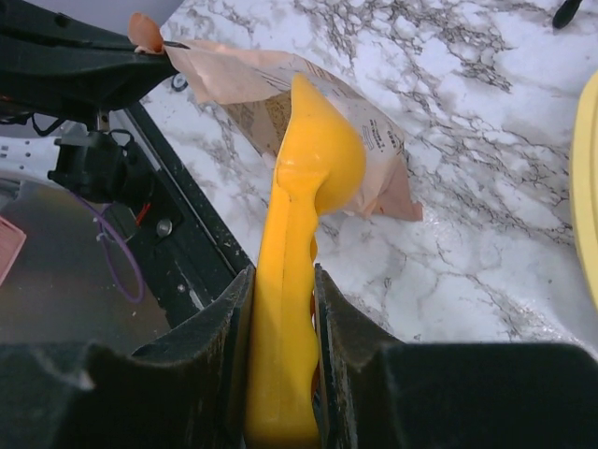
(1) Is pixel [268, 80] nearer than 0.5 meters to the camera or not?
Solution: Yes.
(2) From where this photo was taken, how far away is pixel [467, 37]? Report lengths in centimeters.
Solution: Close to 45.4 centimeters.
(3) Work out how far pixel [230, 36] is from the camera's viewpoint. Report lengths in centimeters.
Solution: Maybe 60.8 centimeters.
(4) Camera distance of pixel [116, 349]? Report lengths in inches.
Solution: About 22.3 inches.
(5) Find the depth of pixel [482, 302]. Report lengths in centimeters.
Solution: 39.2 centimeters from the camera.
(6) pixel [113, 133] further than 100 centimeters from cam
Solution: No.
